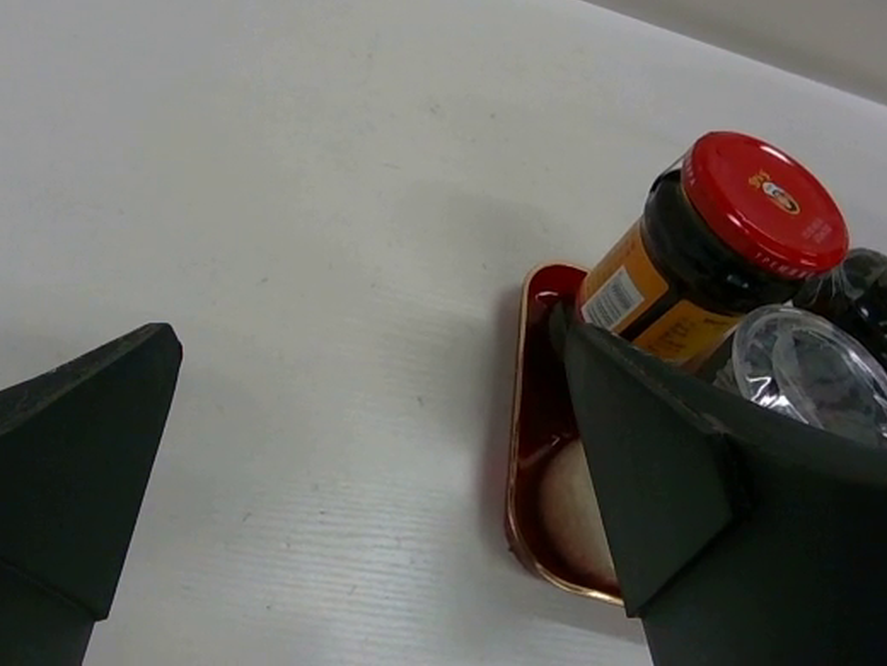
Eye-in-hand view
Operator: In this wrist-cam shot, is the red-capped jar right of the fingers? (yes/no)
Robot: Yes
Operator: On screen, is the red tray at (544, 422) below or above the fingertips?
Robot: Below
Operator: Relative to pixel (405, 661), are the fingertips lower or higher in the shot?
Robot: Higher
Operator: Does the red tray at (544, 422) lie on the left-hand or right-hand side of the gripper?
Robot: Right
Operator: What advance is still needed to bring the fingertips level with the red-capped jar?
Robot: Approximately 7.4 centimeters
